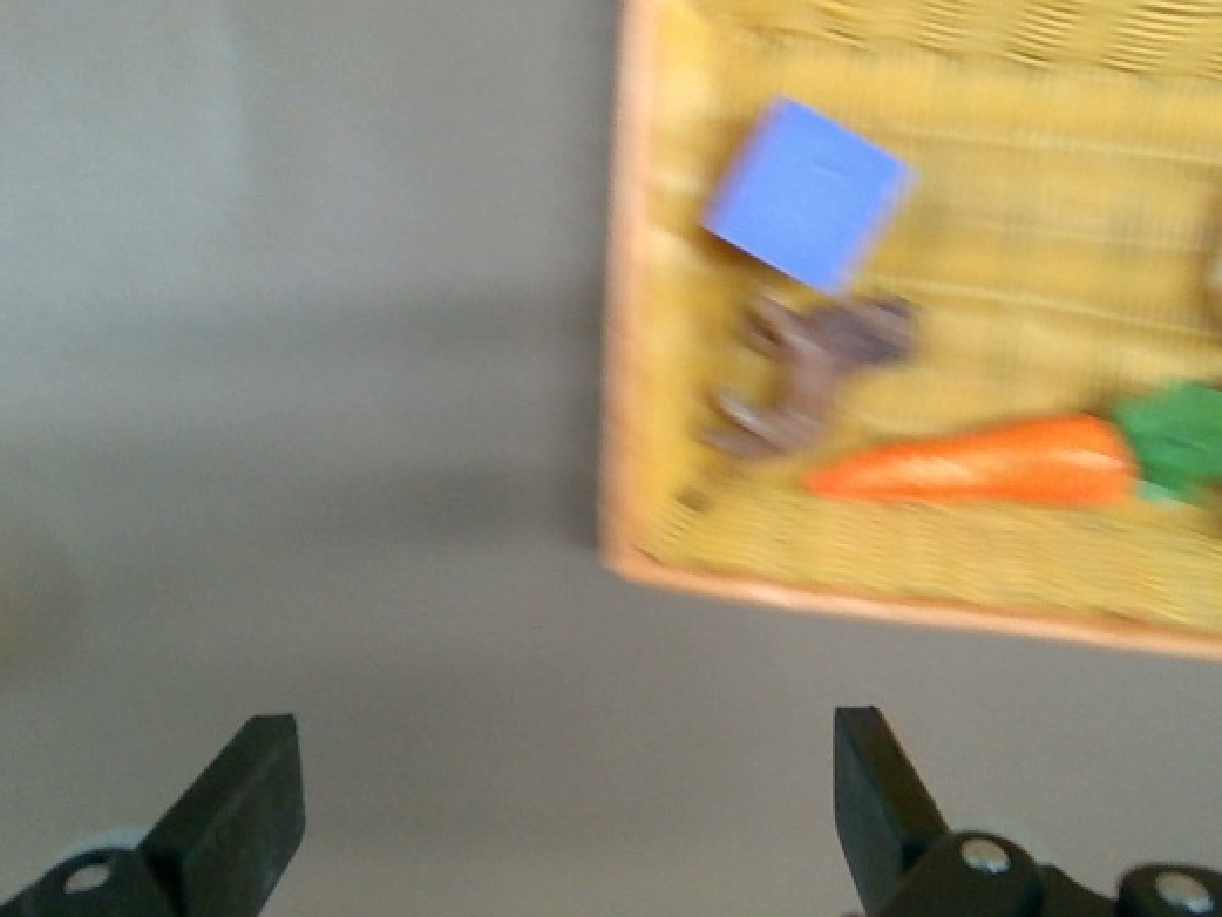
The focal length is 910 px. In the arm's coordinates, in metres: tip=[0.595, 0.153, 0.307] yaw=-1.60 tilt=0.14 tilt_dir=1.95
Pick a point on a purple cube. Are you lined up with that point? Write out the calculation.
Purple cube: pixel (805, 200)
Where the gripper would land: (674, 423)
Gap right in the image ≈ 0.057 m
Gap up in the image ≈ 0.100 m
Image right, in the arm's axes = (cos(yaw), sin(yaw)) = (cos(-1.60), sin(-1.60)) = (-0.029, -1.000)
Image up, in the arm's axes = (-sin(yaw), cos(yaw)) = (1.000, -0.029)
Move = gap right × image right + gap up × image up = 0.057 × (-0.029, -1.000) + 0.100 × (1.000, -0.029) = (0.098, -0.060) m
New position = tip + move = (0.595, 0.153) + (0.098, -0.060) = (0.693, 0.093) m
Length of the move = √(0.098² + (-0.060)²) = 0.115 m
Lined up (within 0.02 m)? 0.115 ≥ 0.02, so no
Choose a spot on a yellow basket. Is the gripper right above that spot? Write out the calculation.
Yellow basket: pixel (1077, 90)
Where the gripper would land: (674, 423)
Gap right in the image ≈ 0.185 m
Gap up in the image ≈ 0.149 m
Image right, in the arm's axes = (cos(yaw), sin(yaw)) = (cos(-1.60), sin(-1.60)) = (-0.029, -1.000)
Image up, in the arm's axes = (-sin(yaw), cos(yaw)) = (1.000, -0.029)
Move = gap right × image right + gap up × image up = 0.185 × (-0.029, -1.000) + 0.149 × (1.000, -0.029) = (0.144, -0.189) m
New position = tip + move = (0.595, 0.153) + (0.144, -0.189) = (0.739, -0.036) m
Length of the move = √(0.144² + (-0.189)²) = 0.238 m
Lined up (within 0.02 m)? 0.238 ≥ 0.02, so no
